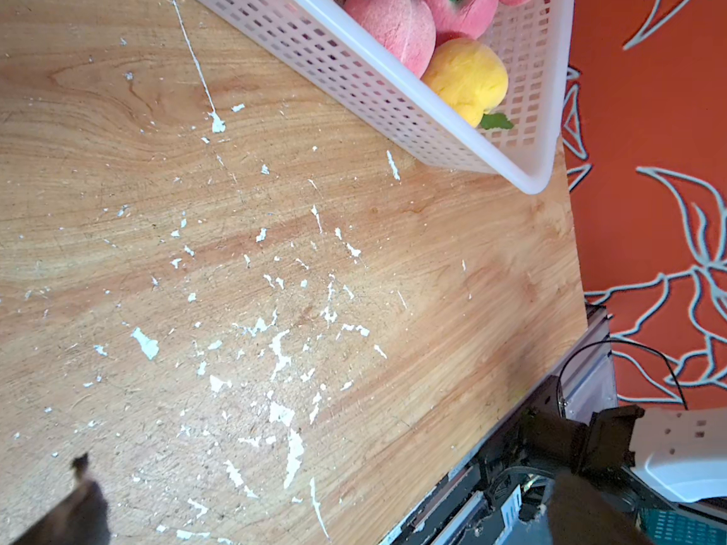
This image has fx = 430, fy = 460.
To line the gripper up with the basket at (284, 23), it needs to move 1.7 cm to the left.
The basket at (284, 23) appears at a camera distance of 24.8 cm.
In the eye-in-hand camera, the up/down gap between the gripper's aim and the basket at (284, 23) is 9.3 cm up.
